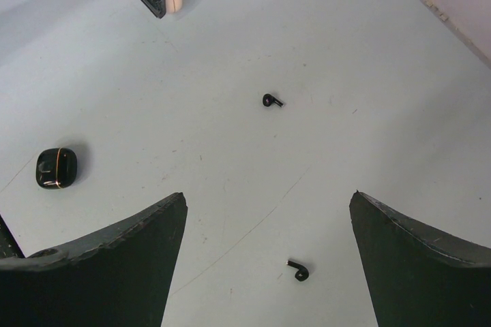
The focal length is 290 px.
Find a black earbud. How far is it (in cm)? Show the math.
Location: (301, 275)
Opposite edges: (288, 260), (306, 278)
Apparent size = √((306 − 288)² + (278 − 260)²) = 25 px
Physical size ≈ 3.1 cm
Depth = focal length × physical size / apparent size = 290 × 3.1 / 25 = 36.0 cm
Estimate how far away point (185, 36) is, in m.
0.450
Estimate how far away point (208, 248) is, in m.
0.372
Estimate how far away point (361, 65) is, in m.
0.460
